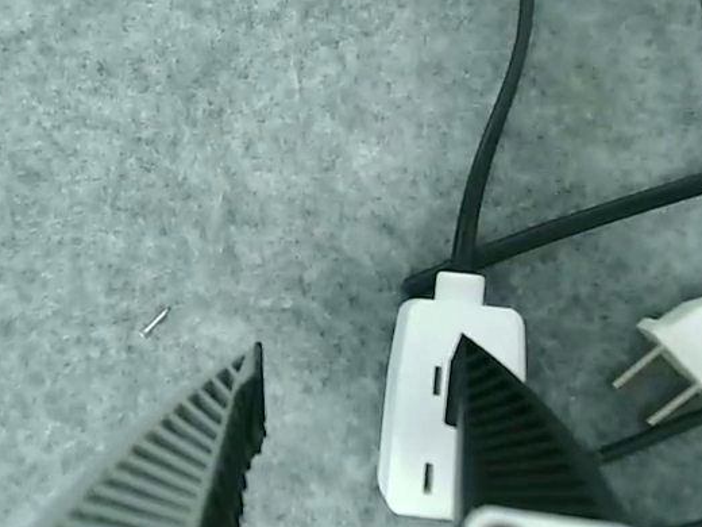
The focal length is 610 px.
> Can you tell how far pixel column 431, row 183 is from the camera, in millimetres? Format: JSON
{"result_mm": 162}
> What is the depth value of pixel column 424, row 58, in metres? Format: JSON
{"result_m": 0.164}
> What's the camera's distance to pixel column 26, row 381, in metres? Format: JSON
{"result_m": 0.160}
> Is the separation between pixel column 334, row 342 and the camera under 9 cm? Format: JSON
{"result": false}
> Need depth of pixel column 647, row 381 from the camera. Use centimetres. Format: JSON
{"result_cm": 16.0}
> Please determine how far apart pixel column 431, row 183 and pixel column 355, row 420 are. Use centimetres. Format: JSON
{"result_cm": 6.5}
